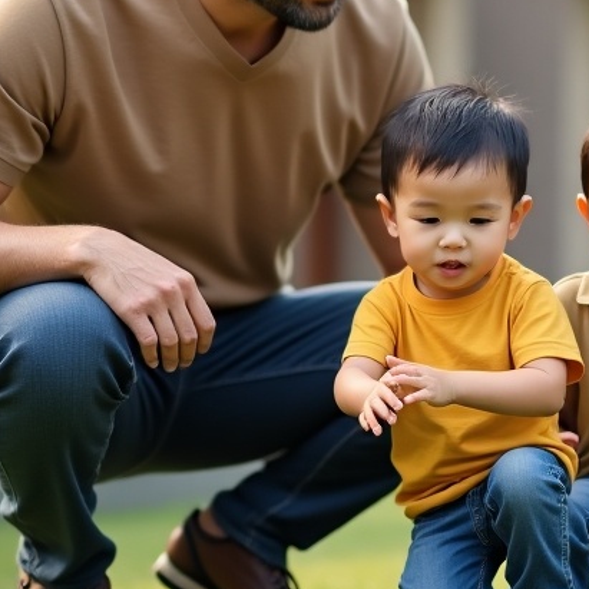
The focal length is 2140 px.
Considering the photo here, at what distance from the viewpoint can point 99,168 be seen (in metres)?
4.61

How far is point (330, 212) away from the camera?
49.2ft

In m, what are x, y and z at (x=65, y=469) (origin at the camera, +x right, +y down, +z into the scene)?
(-0.44, 0.34, 4.26)

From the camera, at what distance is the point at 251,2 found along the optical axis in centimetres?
459

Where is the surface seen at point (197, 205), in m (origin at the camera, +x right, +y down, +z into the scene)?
(-0.21, -0.20, 4.72)

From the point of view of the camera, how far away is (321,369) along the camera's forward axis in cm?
483

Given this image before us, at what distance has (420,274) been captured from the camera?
4.18m

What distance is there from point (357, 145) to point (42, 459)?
117 centimetres

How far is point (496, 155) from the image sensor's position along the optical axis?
13.3 feet

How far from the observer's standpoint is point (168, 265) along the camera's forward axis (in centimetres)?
429

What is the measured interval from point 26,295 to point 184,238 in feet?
2.00

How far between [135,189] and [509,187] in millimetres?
949

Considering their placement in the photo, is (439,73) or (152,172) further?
(439,73)

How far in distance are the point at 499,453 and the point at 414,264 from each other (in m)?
0.40

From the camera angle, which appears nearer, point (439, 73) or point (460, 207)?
point (460, 207)

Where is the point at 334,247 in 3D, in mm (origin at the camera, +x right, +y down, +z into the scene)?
(284, -335, 15223)

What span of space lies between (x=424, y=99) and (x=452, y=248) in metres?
0.31

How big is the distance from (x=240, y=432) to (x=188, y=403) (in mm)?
143

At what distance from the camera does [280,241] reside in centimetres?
497

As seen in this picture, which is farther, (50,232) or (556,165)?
(556,165)

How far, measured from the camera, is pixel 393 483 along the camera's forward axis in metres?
4.91
